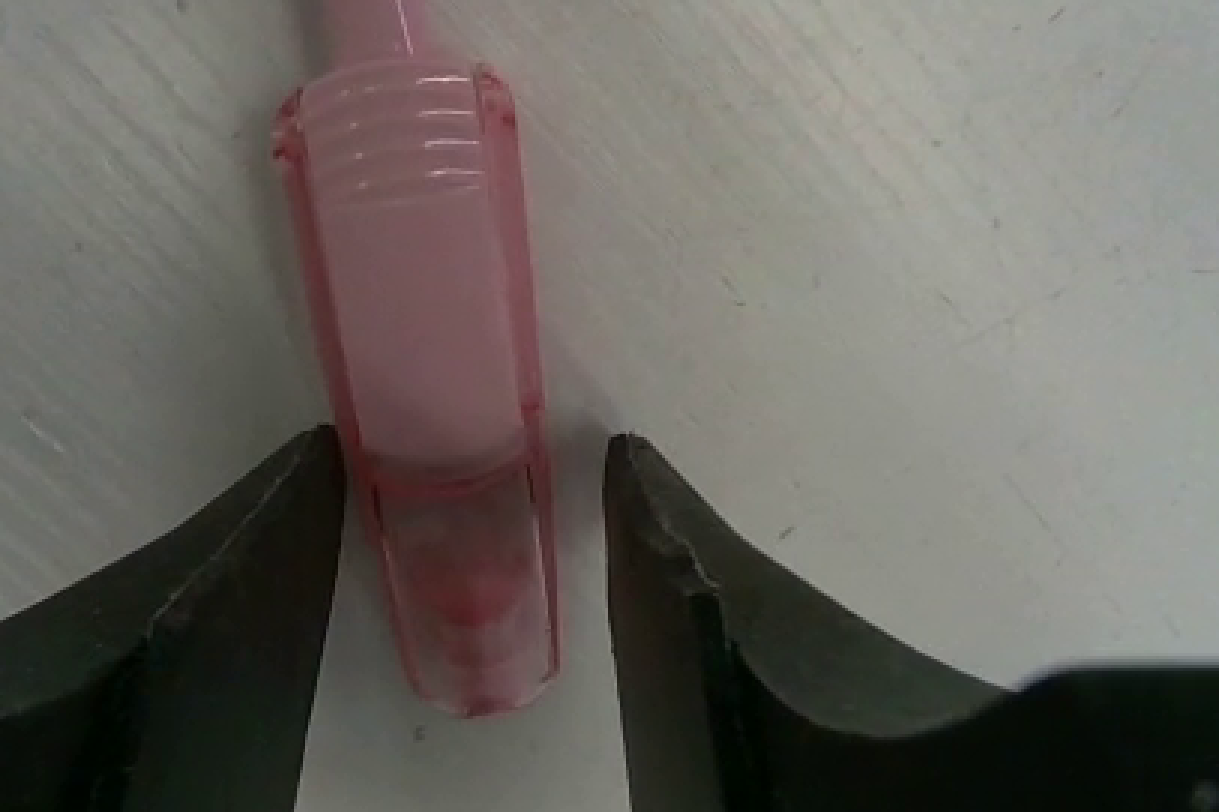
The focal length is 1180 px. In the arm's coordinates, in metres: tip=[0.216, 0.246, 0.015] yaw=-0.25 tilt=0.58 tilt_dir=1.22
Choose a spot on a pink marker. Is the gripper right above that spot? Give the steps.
Pink marker: at (396, 148)
Where the gripper would land: (472, 460)
Error right in the picture ~ -0.009 m
Error up in the picture ~ 0.042 m
Picture right, in the arm's axes = (cos(yaw), sin(yaw)) = (cos(-0.25), sin(-0.25)) = (0.969, -0.247)
Picture up, in the arm's axes = (-sin(yaw), cos(yaw)) = (0.247, 0.969)
Move = error right * picture right + error up * picture up = -0.009 * (0.969, -0.247) + 0.042 * (0.247, 0.969) = (0.002, 0.043) m
Goal = tip + move = (0.216, 0.246) + (0.002, 0.043) = (0.218, 0.289) m
Distance to move = sqrt(0.002**2 + 0.043**2) = 0.043 m
Lined up (within 0.02 m)? 0.043 >= 0.02, so no
